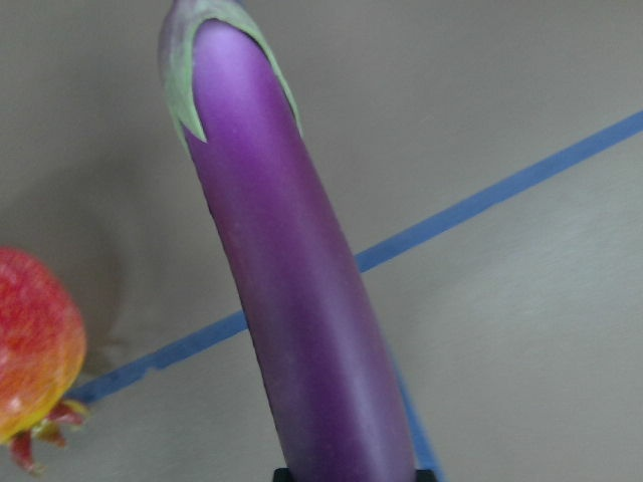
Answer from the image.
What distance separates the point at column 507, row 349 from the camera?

0.243 meters

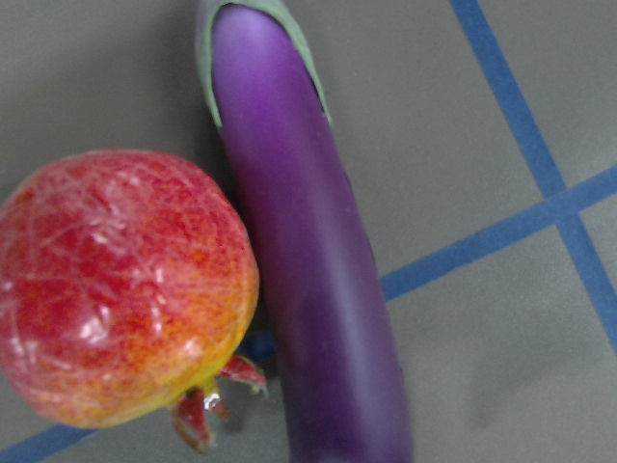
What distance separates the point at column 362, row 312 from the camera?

0.138 meters

